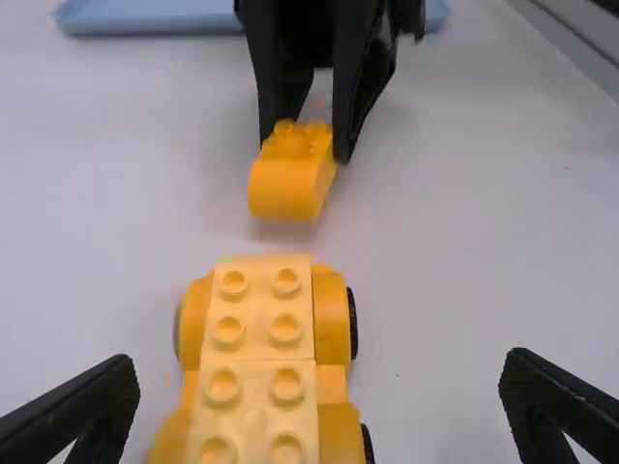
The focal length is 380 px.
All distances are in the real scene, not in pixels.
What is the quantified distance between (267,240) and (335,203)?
0.138ft

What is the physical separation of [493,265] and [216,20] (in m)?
0.323

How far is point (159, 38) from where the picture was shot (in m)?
0.339

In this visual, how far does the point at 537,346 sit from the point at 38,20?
0.486 m

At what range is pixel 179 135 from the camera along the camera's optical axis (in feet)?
0.776

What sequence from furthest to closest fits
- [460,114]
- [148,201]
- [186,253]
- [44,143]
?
[460,114]
[44,143]
[148,201]
[186,253]

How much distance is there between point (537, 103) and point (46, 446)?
0.320 meters

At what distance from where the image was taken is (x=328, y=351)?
4.43 inches

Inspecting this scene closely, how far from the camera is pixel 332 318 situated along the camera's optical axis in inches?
4.48

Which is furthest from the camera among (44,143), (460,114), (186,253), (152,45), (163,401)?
(152,45)

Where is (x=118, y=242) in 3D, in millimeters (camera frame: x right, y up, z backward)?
(-94, -3, -178)

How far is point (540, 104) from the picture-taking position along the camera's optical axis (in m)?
0.270

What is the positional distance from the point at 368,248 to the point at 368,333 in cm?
4.3

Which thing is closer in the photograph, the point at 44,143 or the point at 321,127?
the point at 321,127

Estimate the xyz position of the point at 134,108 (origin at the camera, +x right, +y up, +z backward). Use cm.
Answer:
(-12.6, 8.7, -25.7)

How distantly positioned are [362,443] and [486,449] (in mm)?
55

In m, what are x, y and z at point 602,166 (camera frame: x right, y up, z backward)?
(0.169, 0.041, -0.222)

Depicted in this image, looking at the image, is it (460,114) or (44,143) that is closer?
(44,143)

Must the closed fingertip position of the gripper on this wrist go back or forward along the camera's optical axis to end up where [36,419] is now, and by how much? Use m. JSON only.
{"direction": "back", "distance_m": 0.032}

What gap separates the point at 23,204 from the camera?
193 mm

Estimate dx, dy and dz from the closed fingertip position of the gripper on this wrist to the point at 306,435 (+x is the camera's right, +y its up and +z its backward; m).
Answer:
(-0.003, -0.013, 0.006)

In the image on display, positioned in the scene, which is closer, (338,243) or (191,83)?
(338,243)

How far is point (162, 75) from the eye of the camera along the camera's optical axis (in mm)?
290

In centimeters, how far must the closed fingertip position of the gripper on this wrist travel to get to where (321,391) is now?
1.5

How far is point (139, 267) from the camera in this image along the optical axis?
0.168m

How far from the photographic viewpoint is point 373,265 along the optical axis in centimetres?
17.1

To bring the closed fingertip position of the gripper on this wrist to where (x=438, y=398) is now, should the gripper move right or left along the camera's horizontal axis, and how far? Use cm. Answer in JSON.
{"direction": "right", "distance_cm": 4.2}
